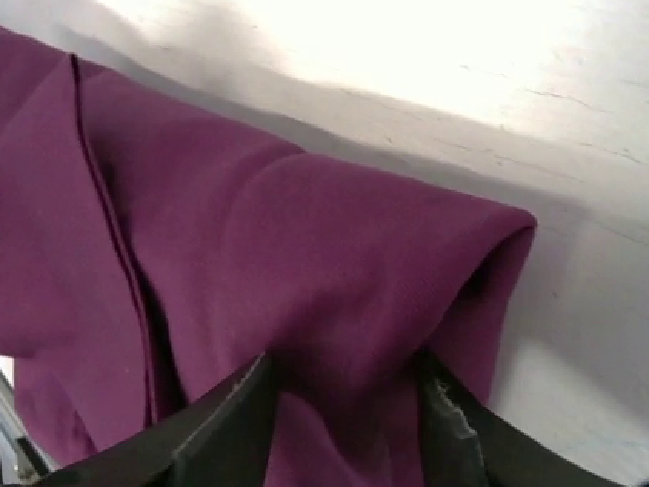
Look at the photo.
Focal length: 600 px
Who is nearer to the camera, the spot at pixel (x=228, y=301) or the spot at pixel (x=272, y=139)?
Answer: the spot at pixel (x=228, y=301)
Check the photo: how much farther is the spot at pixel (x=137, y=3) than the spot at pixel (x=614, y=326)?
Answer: ~0.139 meters
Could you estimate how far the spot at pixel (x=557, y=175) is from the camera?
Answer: ~0.143 meters
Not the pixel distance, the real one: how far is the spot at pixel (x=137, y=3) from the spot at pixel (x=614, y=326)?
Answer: ~0.238 meters
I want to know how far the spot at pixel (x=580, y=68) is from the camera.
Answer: ~0.135 meters
